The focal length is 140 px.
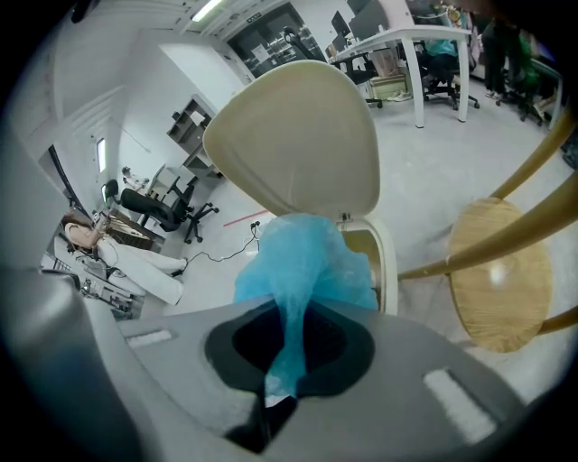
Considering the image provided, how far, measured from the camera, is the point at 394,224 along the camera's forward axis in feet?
1.79

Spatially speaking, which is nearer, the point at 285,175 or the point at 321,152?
the point at 321,152

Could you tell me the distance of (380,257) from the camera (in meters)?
0.18

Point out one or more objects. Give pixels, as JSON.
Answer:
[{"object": "blue bag", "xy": [306, 263]}]

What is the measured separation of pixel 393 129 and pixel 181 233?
279.7 centimetres

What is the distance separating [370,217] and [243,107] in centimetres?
22.7

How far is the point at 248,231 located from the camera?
1051 mm

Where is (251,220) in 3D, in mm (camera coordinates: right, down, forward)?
(-343, -50, 1105)

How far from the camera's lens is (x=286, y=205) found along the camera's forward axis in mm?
227

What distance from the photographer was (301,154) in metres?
0.13

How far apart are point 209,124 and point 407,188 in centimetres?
84.5

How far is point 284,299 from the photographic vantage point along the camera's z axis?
8.8 cm

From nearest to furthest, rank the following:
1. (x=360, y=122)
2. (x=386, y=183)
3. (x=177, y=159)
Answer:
(x=360, y=122)
(x=386, y=183)
(x=177, y=159)

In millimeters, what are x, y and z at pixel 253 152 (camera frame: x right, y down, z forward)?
(-42, -78, 131)

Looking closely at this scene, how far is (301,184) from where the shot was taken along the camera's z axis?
0.562 feet

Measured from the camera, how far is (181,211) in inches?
50.84

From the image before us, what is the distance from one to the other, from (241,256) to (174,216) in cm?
100.9

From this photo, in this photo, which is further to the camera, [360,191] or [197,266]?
[197,266]
